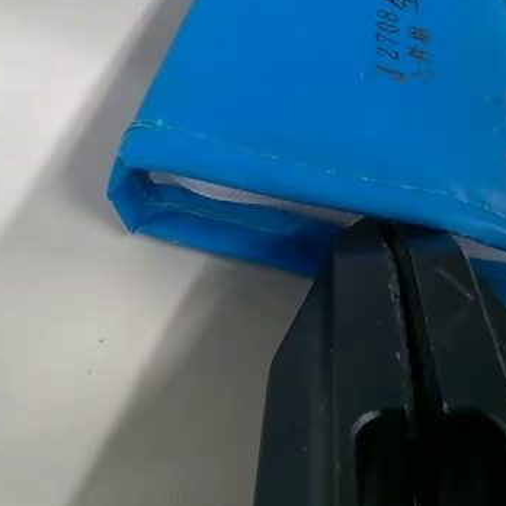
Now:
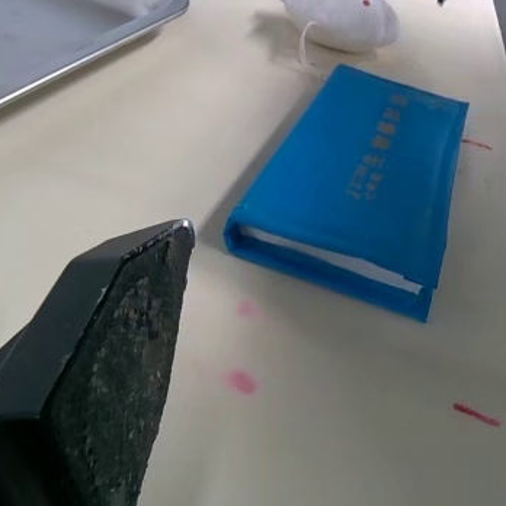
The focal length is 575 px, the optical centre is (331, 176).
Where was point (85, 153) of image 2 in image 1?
out of view
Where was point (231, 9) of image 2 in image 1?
out of view
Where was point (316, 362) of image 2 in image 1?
out of view
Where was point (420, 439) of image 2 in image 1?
out of view
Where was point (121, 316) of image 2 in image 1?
on the gripper
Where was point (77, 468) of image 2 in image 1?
on the gripper
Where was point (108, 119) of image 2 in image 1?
out of view
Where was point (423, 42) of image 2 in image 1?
out of view
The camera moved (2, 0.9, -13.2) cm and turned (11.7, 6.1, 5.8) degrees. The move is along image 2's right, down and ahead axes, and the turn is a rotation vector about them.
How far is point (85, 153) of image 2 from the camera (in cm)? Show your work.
Match in image 1: out of view, so can't triangulate
Depth ~ 25.5 cm
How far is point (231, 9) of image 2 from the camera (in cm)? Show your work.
Match in image 1: out of view, so can't triangulate
Depth ~ 43.7 cm
